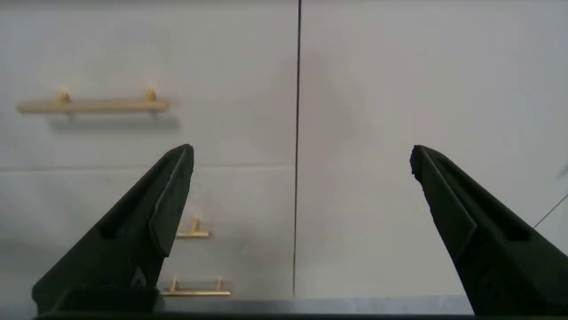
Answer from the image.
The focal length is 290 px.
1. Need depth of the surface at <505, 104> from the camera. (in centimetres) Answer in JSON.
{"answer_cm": 31.5}
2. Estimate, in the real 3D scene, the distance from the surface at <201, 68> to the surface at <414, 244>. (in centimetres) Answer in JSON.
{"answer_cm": 49.6}
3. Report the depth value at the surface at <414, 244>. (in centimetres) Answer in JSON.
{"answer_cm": 54.9}
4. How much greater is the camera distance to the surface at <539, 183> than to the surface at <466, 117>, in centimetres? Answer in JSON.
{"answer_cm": 9.6}
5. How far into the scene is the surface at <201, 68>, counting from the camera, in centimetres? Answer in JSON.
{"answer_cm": 27.5}
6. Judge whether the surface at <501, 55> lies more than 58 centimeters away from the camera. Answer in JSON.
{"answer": false}
